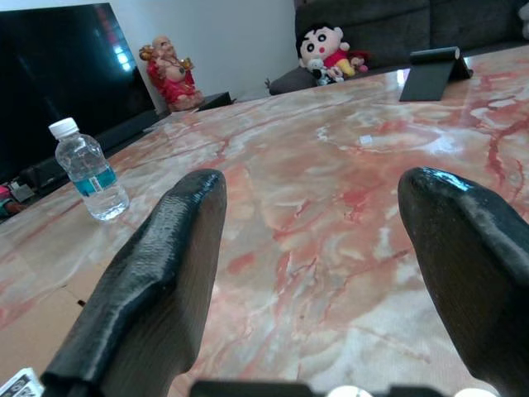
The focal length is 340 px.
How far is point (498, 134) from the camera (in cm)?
36.0
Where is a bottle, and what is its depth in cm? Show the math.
Location: (78, 152)
Endpoints: (58, 121), (117, 215)
Size in pixels = sqrt((117 - 58)^2 + (215 - 121)^2) = 111 px
Actual size ≈ 13.7 cm
Depth = focal length * actual size / size in pixels = 340 * 13.7 / 111 = 42.0 cm
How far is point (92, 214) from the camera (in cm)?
46.0
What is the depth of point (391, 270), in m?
0.24
